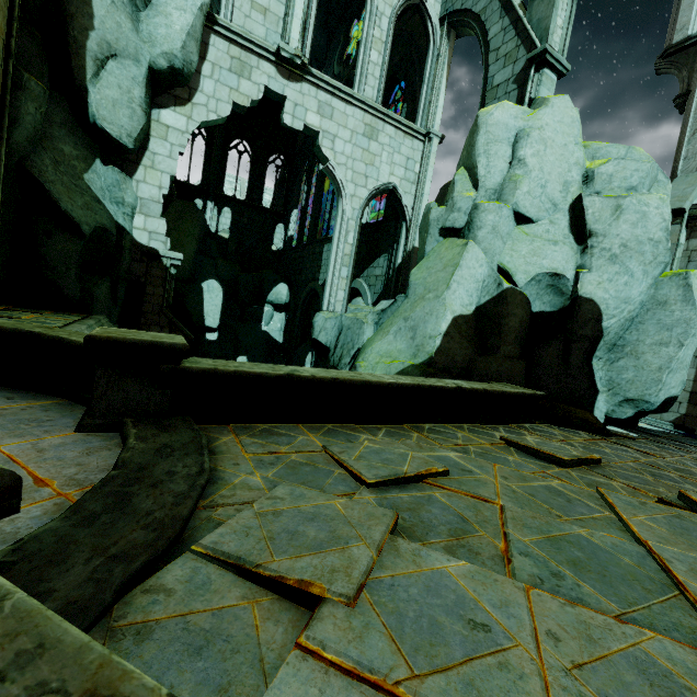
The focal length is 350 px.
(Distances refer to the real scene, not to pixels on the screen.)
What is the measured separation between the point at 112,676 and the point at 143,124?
37.3 ft

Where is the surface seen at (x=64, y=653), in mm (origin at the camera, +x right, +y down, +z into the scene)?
(-599, 642, 733)

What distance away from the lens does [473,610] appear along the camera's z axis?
73.9 inches

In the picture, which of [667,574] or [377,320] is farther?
[377,320]

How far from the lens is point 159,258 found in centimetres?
981

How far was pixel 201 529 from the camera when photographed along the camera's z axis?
2.30 meters

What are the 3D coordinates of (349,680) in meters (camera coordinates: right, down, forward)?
(0.00, 1.37, 1.44)

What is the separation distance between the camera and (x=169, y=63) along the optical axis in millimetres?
8751

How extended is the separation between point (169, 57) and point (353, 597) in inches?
465

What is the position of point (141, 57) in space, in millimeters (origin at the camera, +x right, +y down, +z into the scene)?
(-4966, -6984, 8428)

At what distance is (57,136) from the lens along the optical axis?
7.58 meters

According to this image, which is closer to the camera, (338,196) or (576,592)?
(576,592)

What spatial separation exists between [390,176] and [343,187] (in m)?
2.10

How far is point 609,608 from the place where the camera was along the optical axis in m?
2.12

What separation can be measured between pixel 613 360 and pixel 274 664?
10.0 meters

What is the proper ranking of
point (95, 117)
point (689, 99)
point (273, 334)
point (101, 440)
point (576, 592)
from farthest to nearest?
point (273, 334) → point (689, 99) → point (95, 117) → point (101, 440) → point (576, 592)

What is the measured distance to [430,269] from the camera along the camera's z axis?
911 centimetres

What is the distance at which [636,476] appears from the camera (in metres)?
5.07

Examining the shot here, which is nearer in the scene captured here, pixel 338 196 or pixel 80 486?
pixel 80 486

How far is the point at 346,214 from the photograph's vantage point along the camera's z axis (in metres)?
12.4

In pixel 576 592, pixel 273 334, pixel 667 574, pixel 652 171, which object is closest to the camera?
pixel 576 592

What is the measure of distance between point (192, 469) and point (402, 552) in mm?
1810

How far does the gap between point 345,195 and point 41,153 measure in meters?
8.17
